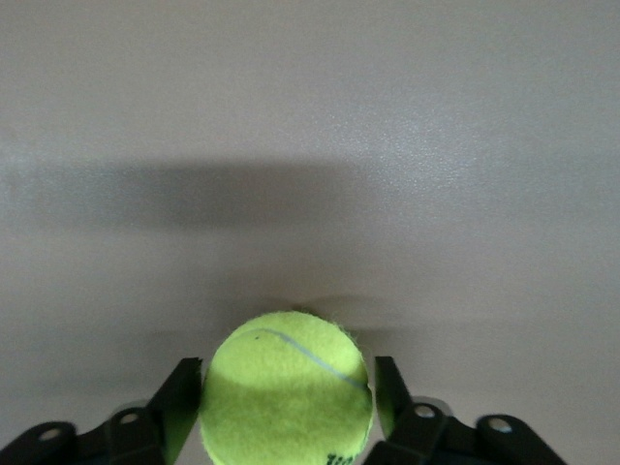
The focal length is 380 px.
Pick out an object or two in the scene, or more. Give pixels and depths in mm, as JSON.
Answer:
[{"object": "yellow tennis ball", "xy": [286, 397], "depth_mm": 126}]

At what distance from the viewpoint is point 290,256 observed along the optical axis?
0.556ft

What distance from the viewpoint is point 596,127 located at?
0.159 m

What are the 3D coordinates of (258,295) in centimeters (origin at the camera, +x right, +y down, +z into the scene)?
(-2.5, 2.8, 17.2)

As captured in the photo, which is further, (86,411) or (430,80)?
(86,411)

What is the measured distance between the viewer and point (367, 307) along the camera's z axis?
17.2cm

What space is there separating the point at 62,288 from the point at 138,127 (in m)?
0.084

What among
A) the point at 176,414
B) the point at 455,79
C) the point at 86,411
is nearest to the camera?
the point at 176,414

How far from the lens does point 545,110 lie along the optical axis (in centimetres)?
15.8

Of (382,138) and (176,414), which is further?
(382,138)

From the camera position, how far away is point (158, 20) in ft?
0.514

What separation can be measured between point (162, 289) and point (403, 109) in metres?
0.135

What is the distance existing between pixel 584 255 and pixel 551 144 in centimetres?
5.2

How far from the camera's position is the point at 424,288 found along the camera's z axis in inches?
6.71

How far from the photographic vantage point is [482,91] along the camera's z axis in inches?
6.22

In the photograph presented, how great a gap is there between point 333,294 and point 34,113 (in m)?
0.155

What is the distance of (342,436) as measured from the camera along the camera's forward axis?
127 mm

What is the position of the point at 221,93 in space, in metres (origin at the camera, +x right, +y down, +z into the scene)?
(-0.039, -0.060, 0.160)
